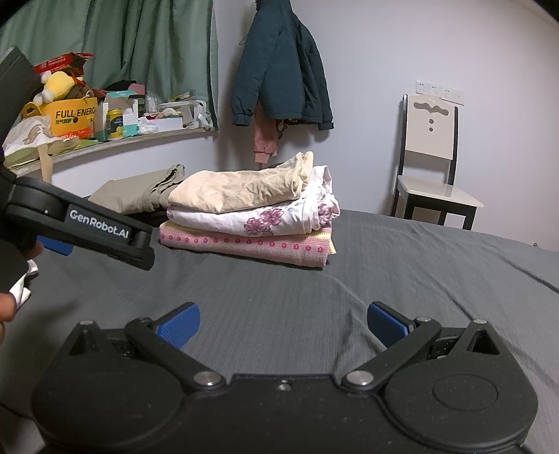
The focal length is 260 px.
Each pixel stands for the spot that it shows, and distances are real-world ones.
Now find how far the spot at pixel 270,161 is from the spot at pixel 432,159. A rough figure will do. Don't use digits.
One hundred three centimetres.

How far is the spot at pixel 279,44 from me, looking through this camera? A rough figure will do. Don't use digits.
One hundred centimetres.

the spot at pixel 285,335 further than 10 centimetres from cam
Yes.

